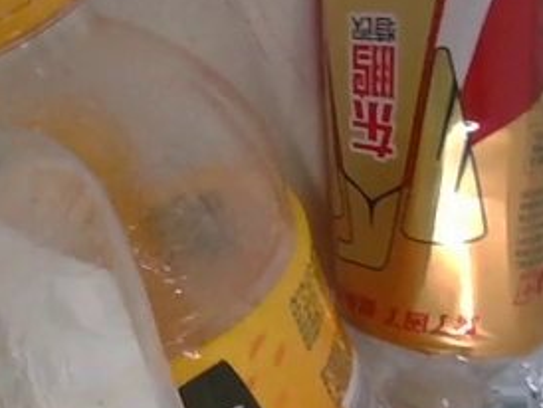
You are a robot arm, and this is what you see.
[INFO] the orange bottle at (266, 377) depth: 16.0 centimeters.
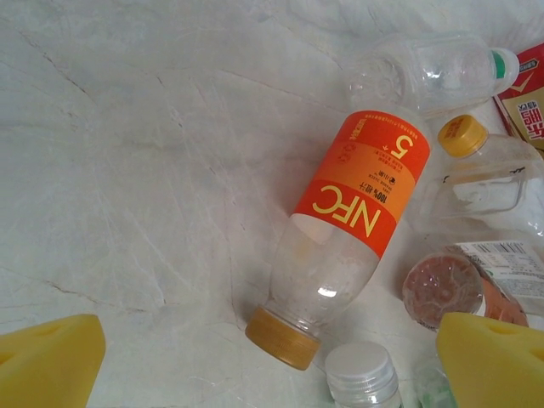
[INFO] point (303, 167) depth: 23.1 centimeters.
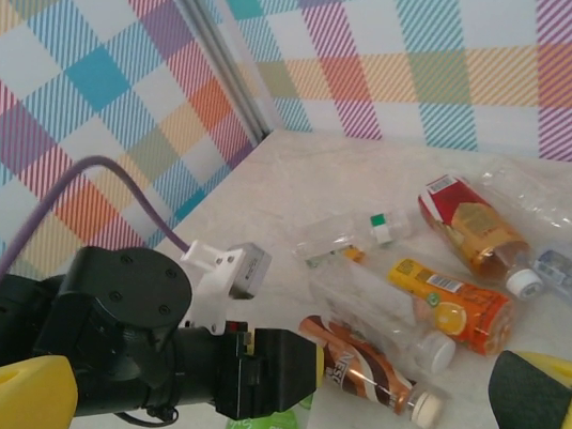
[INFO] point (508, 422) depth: 8.8 centimeters.
